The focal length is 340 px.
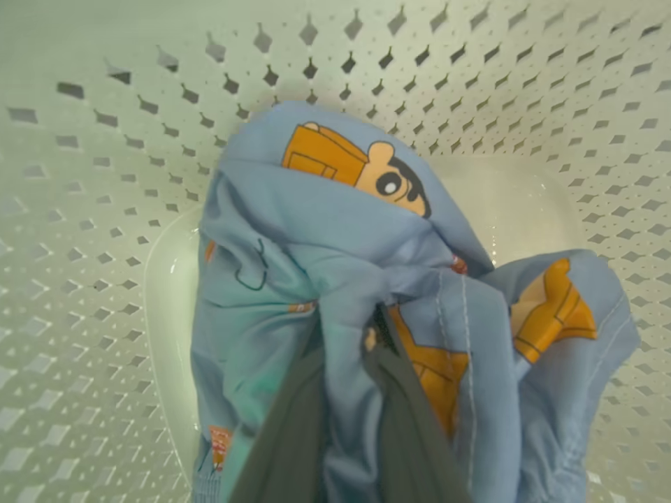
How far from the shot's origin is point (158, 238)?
145 millimetres

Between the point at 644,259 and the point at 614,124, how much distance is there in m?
0.07

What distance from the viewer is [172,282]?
15.8 cm

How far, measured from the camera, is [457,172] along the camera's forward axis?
0.575 feet

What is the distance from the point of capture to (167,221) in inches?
5.57

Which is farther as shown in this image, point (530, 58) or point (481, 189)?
point (481, 189)

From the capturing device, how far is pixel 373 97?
11.4cm

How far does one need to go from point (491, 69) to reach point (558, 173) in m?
0.09

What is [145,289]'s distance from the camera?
0.15 m

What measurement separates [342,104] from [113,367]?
131mm

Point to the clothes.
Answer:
(334, 231)

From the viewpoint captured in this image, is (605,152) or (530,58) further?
(605,152)

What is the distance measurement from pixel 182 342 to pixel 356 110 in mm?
130

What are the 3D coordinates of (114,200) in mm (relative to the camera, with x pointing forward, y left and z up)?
(114, 71, 16)

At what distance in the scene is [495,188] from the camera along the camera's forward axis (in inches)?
7.04

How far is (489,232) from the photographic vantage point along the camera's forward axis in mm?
180

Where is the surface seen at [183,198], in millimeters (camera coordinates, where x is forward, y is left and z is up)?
(135, 58, 20)
